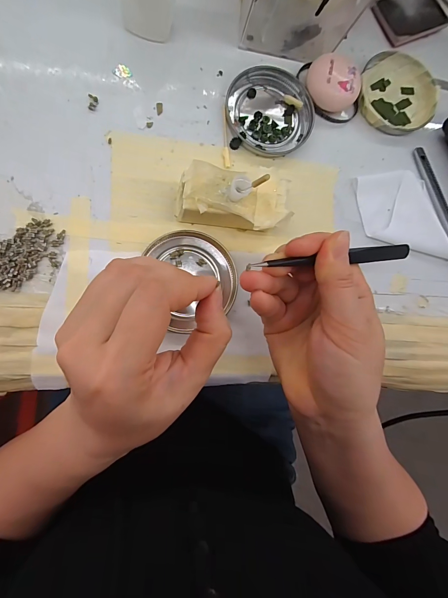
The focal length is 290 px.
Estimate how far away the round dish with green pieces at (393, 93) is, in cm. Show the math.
Endpoints: (398, 51), (398, 135)
Actual span ~ 8.0 cm
Apparent span = 135 - 51 = 84 px
Distance from the camera = focal length * actual span / apparent span = 290 * 8.0 / 84 = 27.6 cm
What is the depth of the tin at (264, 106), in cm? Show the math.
Endpoints: (268, 65), (268, 157)
Actual span ~ 8.1 cm
Apparent span = 157 - 65 = 92 px
Distance from the camera = focal length * actual span / apparent span = 290 * 8.1 / 92 = 25.5 cm
